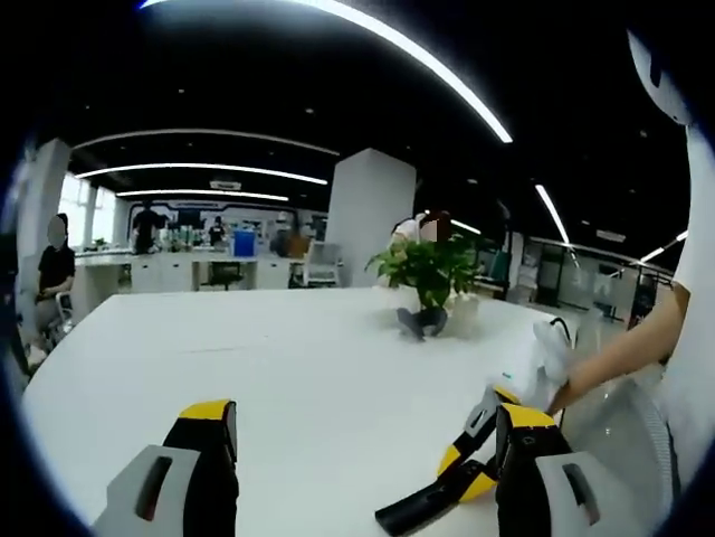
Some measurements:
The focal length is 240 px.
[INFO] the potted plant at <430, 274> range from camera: 73.3cm
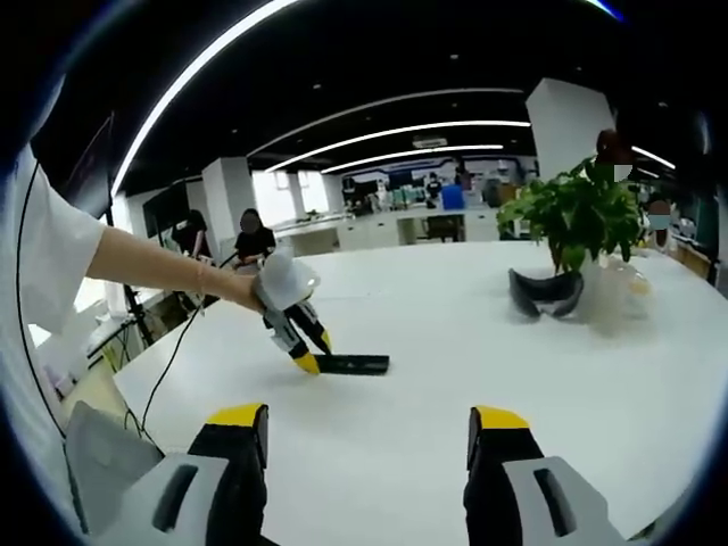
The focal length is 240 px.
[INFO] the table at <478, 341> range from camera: 38.1cm
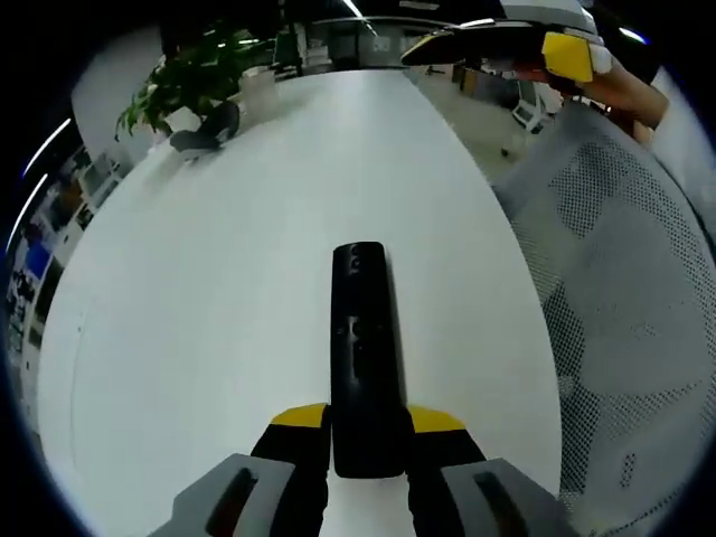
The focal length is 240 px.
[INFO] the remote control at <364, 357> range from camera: 11.6cm
